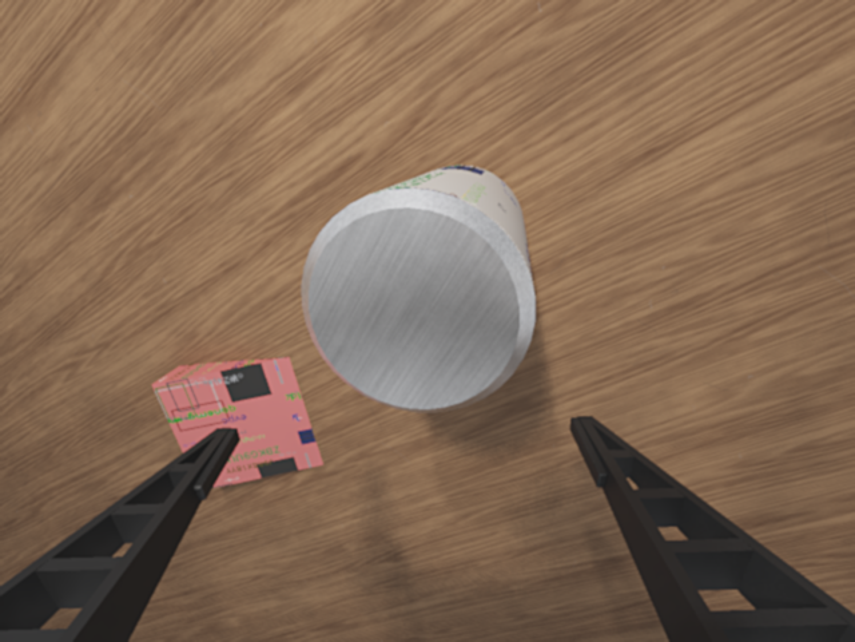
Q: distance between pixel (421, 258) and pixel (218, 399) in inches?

9.1 in.

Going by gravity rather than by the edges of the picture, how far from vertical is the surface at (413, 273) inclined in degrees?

90°.

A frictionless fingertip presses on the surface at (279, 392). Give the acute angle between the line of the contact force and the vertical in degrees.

17°.

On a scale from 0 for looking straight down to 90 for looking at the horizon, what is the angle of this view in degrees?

25°.

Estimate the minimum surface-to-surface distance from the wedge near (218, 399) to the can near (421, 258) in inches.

4.2 in.

